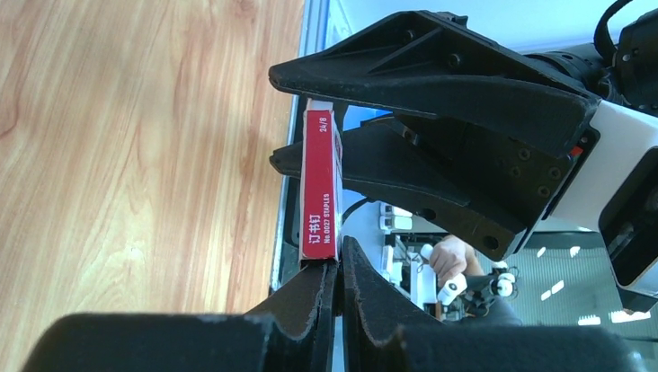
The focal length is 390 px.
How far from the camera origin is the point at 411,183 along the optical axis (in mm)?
185

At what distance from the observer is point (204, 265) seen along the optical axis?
0.929 feet

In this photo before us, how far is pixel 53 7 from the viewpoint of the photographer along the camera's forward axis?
188 mm

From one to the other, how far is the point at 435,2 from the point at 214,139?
1.559 feet

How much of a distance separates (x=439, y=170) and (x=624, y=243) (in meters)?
0.084

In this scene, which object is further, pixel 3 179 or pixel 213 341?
pixel 3 179

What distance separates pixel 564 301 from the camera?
322.5cm

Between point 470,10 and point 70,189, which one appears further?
point 470,10

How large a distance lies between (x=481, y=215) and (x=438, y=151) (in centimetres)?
4.3

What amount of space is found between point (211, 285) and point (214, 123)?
0.123 meters

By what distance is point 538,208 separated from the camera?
16.8 centimetres

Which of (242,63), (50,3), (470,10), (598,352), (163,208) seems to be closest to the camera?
(598,352)

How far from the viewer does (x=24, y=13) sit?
175 mm

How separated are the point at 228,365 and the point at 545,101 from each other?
0.148 metres

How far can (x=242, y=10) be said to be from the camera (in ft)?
1.149

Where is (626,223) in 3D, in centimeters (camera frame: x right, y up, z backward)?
(11.3, -1.4, -14.2)

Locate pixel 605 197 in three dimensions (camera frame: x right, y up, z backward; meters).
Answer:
(0.115, -0.005, -0.156)

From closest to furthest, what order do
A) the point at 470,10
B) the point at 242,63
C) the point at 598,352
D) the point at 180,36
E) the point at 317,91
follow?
1. the point at 598,352
2. the point at 317,91
3. the point at 180,36
4. the point at 242,63
5. the point at 470,10

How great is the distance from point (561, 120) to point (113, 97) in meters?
0.219

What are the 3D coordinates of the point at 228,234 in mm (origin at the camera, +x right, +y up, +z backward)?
(-80, -39, -313)

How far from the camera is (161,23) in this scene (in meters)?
0.254

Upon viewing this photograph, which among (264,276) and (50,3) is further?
(264,276)

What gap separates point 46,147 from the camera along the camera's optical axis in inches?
7.12
